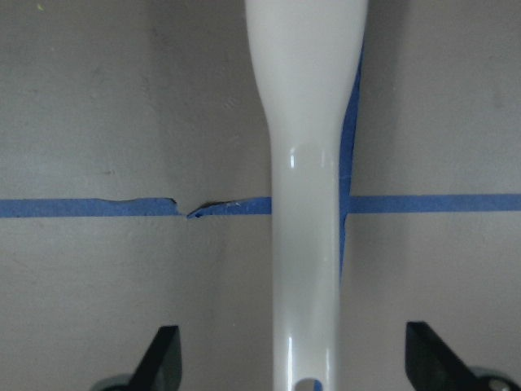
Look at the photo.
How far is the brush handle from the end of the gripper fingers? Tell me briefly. The gap from the gripper tips to the brush handle is around 0.115 metres.
